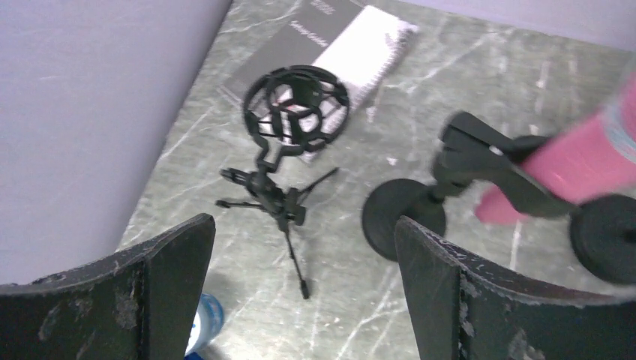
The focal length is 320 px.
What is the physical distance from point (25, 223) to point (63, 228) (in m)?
0.04

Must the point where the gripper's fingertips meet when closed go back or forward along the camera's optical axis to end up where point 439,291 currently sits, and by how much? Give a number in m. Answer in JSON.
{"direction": "back", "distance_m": 0.055}

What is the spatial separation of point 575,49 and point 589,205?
0.807 feet

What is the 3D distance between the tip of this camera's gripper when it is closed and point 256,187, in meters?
0.11

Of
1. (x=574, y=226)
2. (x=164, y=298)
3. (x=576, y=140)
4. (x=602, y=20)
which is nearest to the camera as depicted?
(x=164, y=298)

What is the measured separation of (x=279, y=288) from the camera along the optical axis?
41.4 centimetres

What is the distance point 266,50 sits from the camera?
0.50 metres

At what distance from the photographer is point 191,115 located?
48.7cm

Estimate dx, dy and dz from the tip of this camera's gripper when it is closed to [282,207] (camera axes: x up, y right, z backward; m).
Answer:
(-0.005, -0.025, -0.140)

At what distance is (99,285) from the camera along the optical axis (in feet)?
0.23

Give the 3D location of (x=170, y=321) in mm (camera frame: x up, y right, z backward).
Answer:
(-46, -48, -105)

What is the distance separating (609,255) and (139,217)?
0.61 meters

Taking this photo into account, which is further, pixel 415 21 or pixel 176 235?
pixel 415 21

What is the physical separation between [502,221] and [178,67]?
47.4 centimetres

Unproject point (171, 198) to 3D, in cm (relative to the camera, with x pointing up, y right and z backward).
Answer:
(-2.3, -20.5, -45.4)

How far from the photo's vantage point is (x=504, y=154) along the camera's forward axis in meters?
0.18

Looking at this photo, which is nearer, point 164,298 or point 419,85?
point 164,298

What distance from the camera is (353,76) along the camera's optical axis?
47.1 cm

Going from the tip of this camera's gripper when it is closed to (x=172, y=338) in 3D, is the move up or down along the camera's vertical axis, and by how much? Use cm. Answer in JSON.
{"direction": "down", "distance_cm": 3.4}

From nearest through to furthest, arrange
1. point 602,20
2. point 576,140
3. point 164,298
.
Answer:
point 164,298
point 576,140
point 602,20

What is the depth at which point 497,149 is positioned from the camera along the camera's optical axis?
184 mm

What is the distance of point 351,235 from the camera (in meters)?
0.43

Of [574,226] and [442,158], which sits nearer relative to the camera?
[442,158]

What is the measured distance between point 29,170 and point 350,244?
358 mm

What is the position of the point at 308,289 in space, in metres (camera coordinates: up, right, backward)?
(-0.136, -0.011, -0.412)

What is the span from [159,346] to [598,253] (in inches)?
19.24

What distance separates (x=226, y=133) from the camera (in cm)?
47.6
